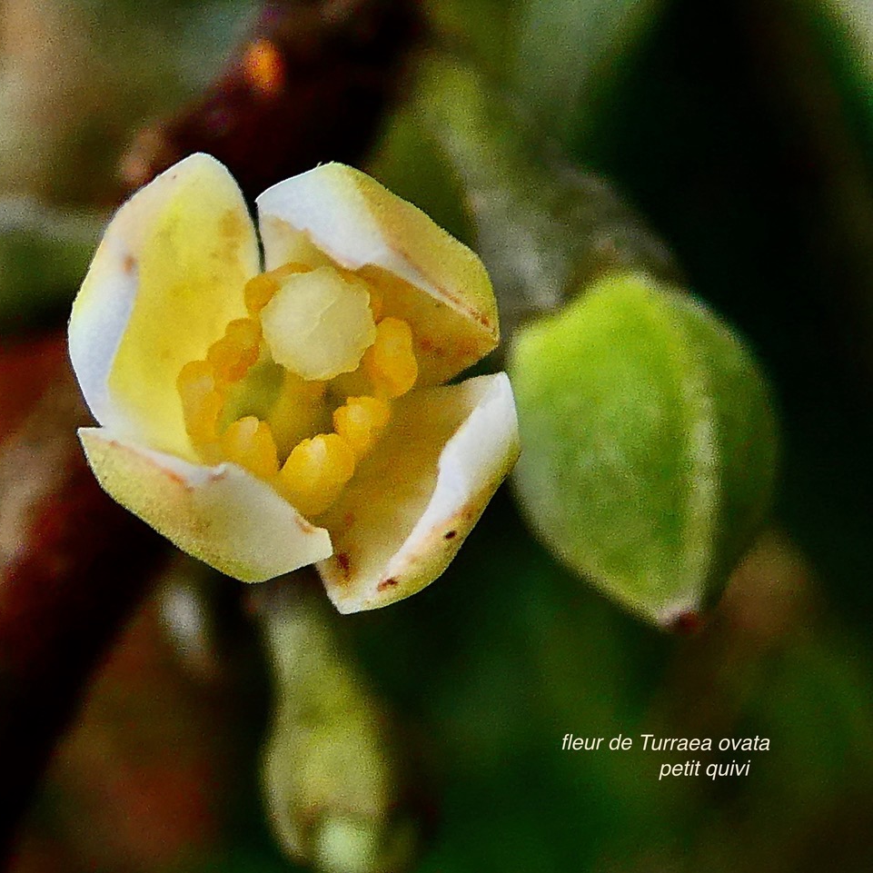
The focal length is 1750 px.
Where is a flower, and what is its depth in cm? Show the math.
Location: (292, 380)
Edges: (109, 225), (469, 529)
Size in pixels = sqrt((469 - 109)^2 + (529 - 225)^2) = 471 px
True size: about 1.1 cm
Depth = focal length * true size / size in pixels = 1750 * 1.1 / 471 = 4.1 cm
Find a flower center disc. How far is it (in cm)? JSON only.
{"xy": [319, 324], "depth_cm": 4.3}
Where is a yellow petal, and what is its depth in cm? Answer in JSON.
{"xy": [162, 298], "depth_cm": 4.3}
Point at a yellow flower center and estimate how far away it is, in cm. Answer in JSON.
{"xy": [305, 380], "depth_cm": 4.5}
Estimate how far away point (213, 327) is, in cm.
4.5
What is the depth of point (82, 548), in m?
0.055
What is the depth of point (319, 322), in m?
0.043
